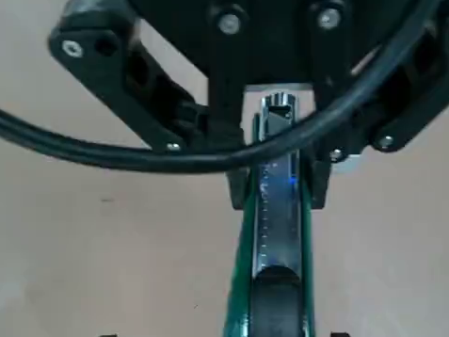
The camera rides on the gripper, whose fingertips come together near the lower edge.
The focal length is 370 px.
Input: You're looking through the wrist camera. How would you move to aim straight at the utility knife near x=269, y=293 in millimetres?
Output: Right by 17 mm, then up by 25 mm.
